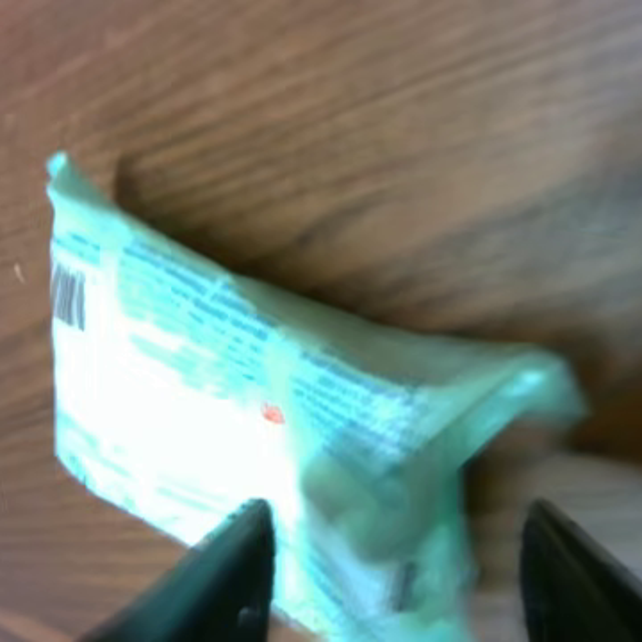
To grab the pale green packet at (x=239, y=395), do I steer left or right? Left.
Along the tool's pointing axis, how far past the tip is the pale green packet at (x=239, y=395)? About 2.2 cm.
